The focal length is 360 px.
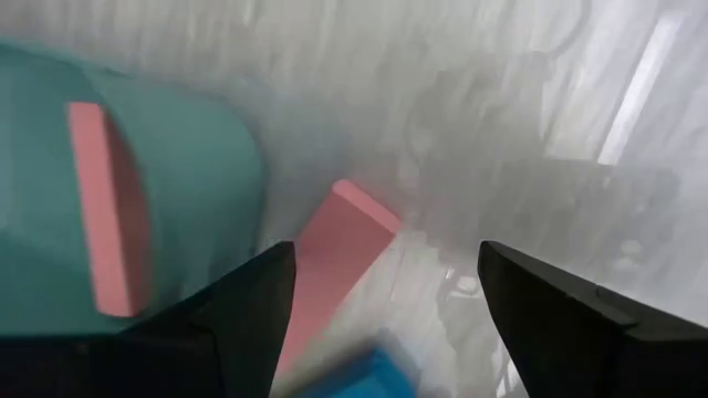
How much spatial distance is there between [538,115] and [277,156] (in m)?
0.087

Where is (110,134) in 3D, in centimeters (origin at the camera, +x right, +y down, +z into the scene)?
(-7.8, -2.0, 11.3)

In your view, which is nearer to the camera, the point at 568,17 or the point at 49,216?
the point at 568,17

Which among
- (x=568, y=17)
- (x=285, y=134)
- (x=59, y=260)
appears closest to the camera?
(x=568, y=17)

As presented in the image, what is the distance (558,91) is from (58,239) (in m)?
0.215

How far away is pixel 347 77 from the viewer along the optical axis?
0.388ft

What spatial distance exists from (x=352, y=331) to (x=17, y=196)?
0.167 metres

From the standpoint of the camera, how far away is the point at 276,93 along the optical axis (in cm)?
12.7

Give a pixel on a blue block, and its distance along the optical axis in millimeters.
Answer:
(354, 375), 132 millimeters

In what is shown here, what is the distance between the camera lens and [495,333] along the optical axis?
12.1 centimetres

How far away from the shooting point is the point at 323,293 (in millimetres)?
119

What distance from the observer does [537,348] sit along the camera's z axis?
0.080 meters

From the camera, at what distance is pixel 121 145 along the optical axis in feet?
0.381

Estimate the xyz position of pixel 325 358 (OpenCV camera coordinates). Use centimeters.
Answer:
(-1.2, 6.4, 14.4)

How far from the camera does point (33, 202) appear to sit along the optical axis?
169 mm

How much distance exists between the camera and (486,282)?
0.106 metres

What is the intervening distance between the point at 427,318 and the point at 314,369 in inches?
2.12

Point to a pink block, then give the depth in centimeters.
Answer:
(331,260), 11.6 centimeters

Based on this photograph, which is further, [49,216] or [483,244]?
[49,216]
